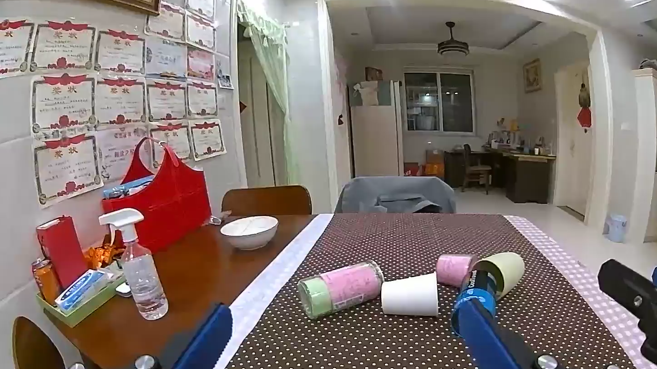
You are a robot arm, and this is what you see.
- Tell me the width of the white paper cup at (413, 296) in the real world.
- 59 mm.
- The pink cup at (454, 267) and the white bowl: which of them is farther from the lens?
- The white bowl.
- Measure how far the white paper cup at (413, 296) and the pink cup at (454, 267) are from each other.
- 127 mm.
